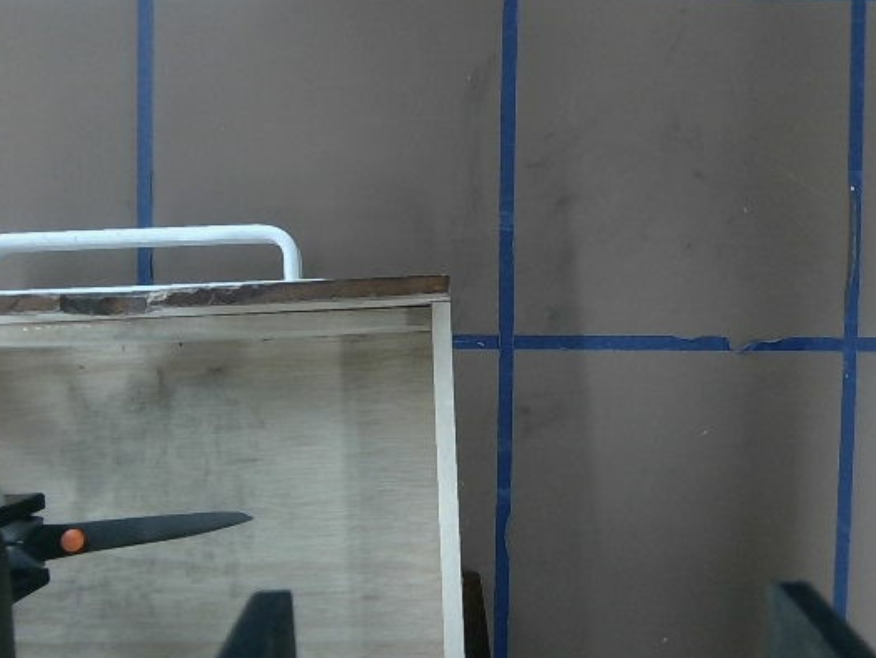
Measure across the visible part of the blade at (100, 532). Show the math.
Actual span ≈ 9.7 cm
Edges: (22, 546), (231, 511)
Span in pixels = √((231 − 22)² + (546 − 511)²) = 212 px
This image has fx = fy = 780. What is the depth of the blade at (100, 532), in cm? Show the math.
Distance = focal length × actual span ÷ span in pixels = 780 × 9.7 ÷ 212 = 35.7 cm
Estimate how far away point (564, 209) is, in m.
0.522
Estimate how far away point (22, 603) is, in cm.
40.6
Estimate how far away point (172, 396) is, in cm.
41.1
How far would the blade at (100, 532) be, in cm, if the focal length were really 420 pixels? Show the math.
Distance = focal length × actual span ÷ span in pixels = 420 × 9.7 ÷ 212 = 19.2 cm
